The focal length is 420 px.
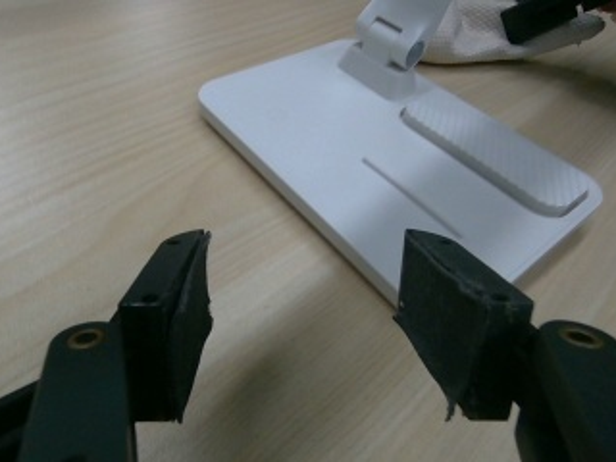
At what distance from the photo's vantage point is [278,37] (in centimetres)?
29.6

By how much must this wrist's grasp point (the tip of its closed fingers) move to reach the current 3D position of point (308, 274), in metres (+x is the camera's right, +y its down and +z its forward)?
(0.001, 0.009, 0.050)

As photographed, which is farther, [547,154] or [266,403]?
[547,154]

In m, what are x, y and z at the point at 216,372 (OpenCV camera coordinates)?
(-0.030, 0.046, 0.132)

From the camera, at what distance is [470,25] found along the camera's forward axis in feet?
1.028

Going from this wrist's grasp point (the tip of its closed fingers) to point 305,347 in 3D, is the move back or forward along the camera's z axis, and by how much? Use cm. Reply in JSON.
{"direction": "forward", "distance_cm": 3.0}

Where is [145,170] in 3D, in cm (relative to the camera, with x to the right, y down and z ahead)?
(-7.5, -2.8, 18.7)

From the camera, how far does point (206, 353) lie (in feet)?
0.445

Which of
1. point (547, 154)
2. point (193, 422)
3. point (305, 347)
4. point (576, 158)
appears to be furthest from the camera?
point (576, 158)

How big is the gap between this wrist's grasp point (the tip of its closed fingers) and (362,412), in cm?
5.6

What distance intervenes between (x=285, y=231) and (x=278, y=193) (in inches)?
0.91

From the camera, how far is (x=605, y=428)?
0.166ft

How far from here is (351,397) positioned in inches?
5.33

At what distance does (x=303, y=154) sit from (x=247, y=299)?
0.246 ft

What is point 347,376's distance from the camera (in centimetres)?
14.0

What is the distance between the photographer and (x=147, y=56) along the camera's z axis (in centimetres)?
25.3

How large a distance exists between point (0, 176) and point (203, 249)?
0.139m

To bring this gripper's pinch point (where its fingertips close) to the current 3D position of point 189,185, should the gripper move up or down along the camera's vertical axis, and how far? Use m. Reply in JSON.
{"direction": "up", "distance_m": 0.028}

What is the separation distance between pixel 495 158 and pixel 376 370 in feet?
0.374

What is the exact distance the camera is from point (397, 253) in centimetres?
16.3

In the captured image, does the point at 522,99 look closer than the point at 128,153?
No

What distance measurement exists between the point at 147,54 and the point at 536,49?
0.888 ft

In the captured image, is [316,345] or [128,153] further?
[128,153]

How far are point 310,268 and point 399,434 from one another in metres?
0.065

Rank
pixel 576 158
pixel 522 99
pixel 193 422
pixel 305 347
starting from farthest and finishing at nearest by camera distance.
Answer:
pixel 522 99
pixel 576 158
pixel 305 347
pixel 193 422

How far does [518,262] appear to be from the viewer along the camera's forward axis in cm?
16.6

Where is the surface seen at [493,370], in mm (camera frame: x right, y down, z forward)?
(31, 24, 73)
